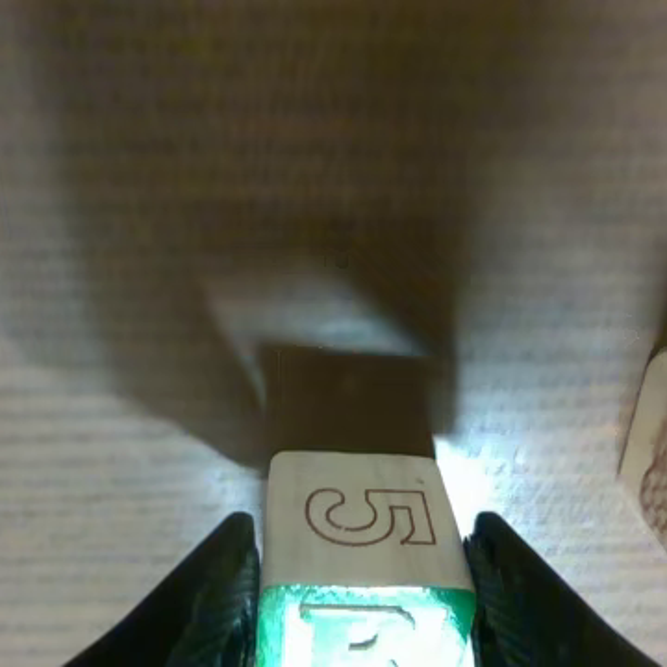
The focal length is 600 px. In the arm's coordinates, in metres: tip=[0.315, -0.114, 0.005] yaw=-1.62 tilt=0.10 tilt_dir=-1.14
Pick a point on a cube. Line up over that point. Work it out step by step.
Cube: at (365, 577)
Spot straight below the gripper: (351, 547)
Gap right in the image ≈ 0.001 m
Gap up in the image ≈ 0.008 m (measured in the arm's xy plane; from this camera angle, the point appears below the landing spot)
Image right, in the arm's axes = (cos(yaw), sin(yaw)) = (cos(-1.62), sin(-1.62)) = (-0.049, -0.999)
Image up, in the arm's axes = (-sin(yaw), cos(yaw)) = (0.999, -0.049)
Move = gap right × image right + gap up × image up = 0.001 × (-0.049, -0.999) + 0.008 × (0.999, -0.049) = (0.008, -0.001) m
New position = tip + move = (0.315, -0.114) + (0.008, -0.001) = (0.323, -0.115) m
Length of the move = √(0.008² + (-0.001)²) = 0.008 m
Lined up before the move (within 0.02 m)? 0.008 < 0.02, so yes
